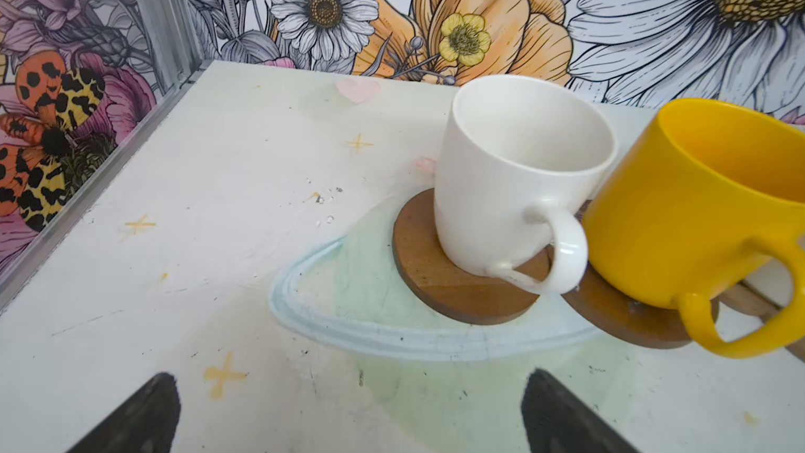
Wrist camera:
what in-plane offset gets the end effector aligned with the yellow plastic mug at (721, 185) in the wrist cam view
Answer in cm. Getting the TCP in line with the yellow plastic mug at (721, 185) takes 17.2 centimetres right and 1.7 centimetres up.
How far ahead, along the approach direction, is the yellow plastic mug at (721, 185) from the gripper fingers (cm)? Looking down the gripper's axis, the fingertips are behind the yellow plastic mug at (721, 185) by 8.4 centimetres.
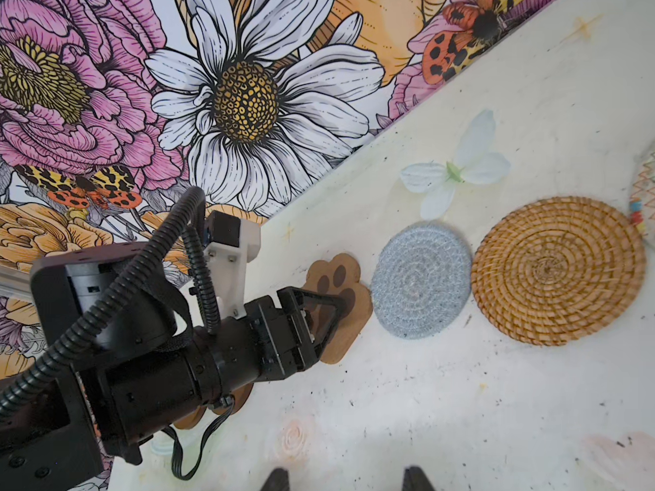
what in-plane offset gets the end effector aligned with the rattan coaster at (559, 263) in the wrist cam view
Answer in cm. Getting the TCP in line with the rattan coaster at (559, 263) takes 15.7 centimetres right and 0.0 centimetres up.
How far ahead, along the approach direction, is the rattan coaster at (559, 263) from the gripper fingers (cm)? Looking down the gripper's axis, the fingertips are behind the rattan coaster at (559, 263) by 15.9 centimetres.
